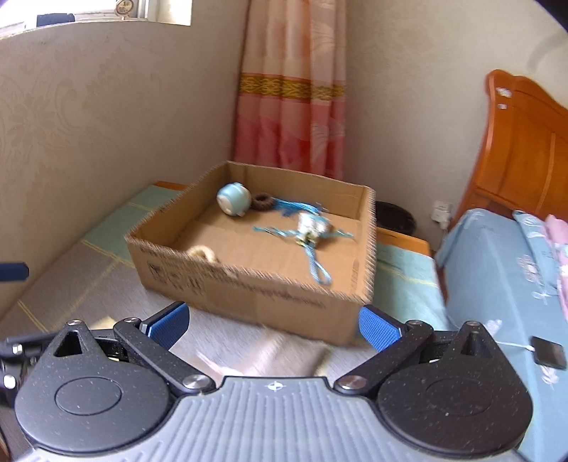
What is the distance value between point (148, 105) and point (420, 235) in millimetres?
1264

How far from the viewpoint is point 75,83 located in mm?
257

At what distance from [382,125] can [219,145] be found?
0.694 meters

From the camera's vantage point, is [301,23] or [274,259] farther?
[301,23]

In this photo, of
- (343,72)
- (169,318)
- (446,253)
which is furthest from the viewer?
(446,253)

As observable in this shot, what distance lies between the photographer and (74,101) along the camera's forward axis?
0.272 m

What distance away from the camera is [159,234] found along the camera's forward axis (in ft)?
1.012

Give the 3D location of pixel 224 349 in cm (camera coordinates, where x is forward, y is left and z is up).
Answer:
(24.7, 5.0, -10.5)

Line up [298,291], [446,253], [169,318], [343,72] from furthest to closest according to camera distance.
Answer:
1. [446,253]
2. [343,72]
3. [298,291]
4. [169,318]

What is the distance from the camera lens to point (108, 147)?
0.377 m

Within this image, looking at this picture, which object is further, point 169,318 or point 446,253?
point 446,253

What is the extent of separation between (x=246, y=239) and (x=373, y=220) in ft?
0.551

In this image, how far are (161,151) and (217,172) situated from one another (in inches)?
8.19

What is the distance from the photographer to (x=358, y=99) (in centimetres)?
95.7

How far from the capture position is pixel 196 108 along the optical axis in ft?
1.913

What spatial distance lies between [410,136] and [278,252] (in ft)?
3.185

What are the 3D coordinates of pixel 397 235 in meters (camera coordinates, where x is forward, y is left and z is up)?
(0.424, -0.212, 0.015)

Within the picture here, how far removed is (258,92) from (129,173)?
47.5cm

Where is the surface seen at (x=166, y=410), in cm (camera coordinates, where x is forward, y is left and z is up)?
(4.1, 2.1, -3.3)

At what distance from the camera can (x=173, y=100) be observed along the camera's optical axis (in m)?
0.493

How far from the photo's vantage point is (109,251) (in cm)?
34.3

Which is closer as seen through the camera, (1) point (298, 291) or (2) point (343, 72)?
(1) point (298, 291)

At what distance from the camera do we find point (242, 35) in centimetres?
62.5
